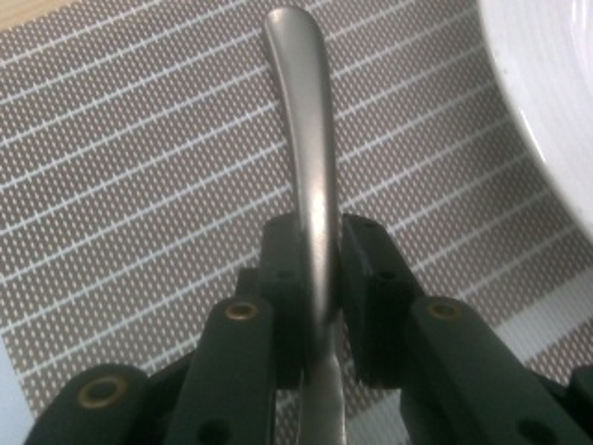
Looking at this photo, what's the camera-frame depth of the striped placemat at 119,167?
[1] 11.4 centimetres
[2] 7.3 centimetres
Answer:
[1]
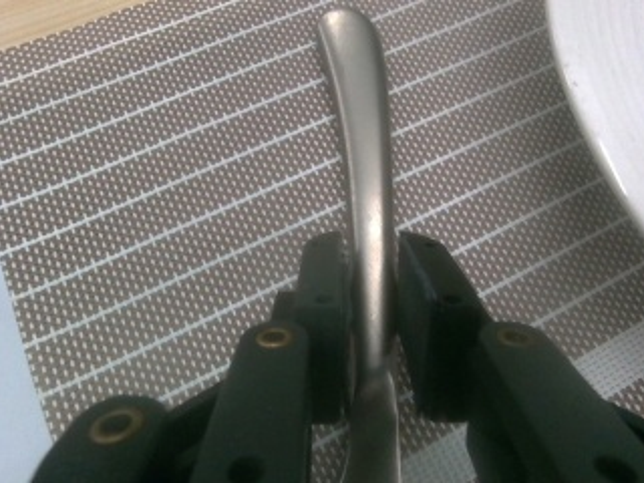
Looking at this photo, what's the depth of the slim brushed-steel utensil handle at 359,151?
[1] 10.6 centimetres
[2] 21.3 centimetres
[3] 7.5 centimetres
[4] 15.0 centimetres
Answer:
[1]
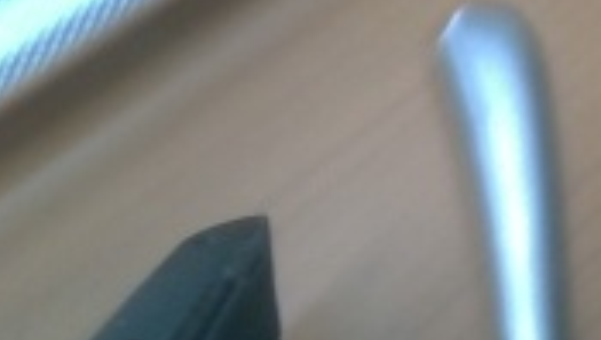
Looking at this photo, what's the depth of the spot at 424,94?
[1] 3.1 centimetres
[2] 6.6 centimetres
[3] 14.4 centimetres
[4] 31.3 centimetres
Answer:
[3]
